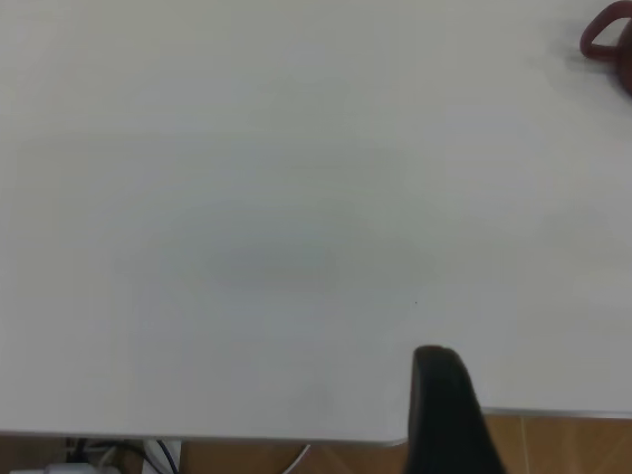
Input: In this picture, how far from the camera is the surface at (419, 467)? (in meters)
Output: The surface at (419, 467) appears at a camera distance of 0.087 m.
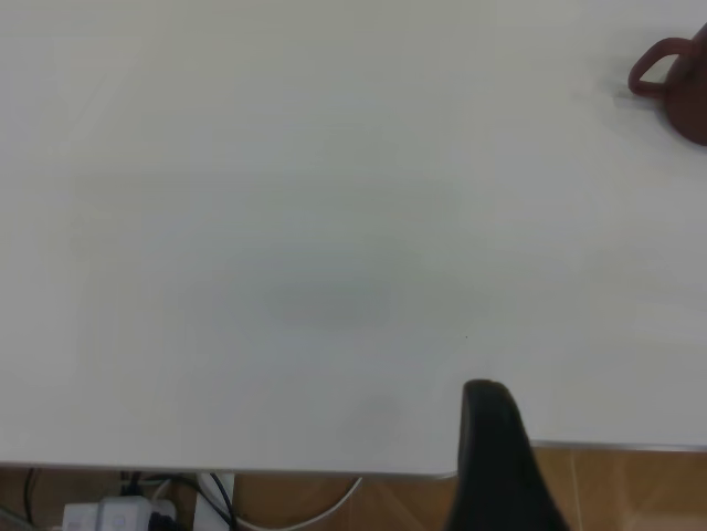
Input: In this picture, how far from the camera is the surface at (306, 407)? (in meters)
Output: The surface at (306, 407) appears at a camera distance of 0.474 m.
